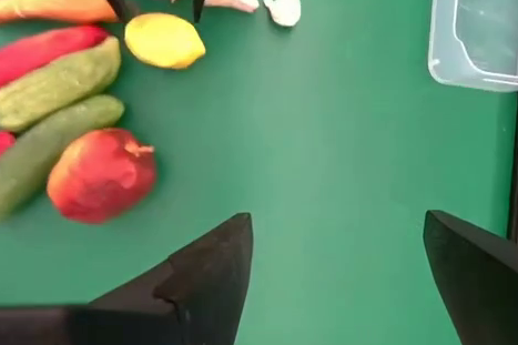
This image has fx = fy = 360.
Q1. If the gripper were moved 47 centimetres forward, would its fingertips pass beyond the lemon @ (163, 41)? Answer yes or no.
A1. Yes.

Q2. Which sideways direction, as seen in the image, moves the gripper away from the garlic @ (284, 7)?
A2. Right.

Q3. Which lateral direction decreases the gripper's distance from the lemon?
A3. Left.

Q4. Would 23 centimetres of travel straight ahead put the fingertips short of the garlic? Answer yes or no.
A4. Yes.

